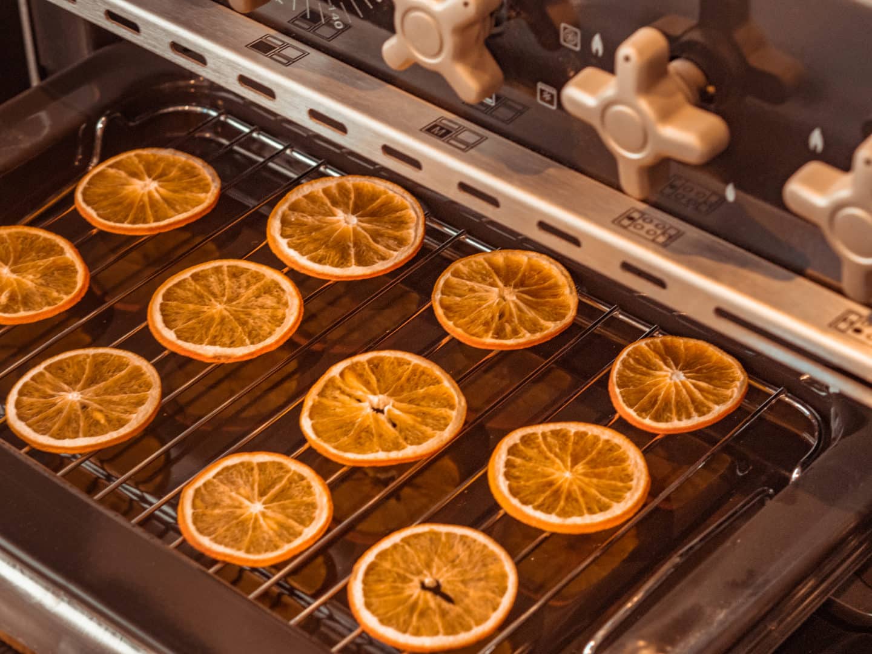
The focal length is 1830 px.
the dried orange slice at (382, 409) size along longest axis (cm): 8
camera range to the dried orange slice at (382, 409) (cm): 87
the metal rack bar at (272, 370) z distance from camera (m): 0.89
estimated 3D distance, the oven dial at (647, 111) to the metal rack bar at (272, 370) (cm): 31
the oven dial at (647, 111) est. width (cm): 5
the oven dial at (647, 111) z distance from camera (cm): 64
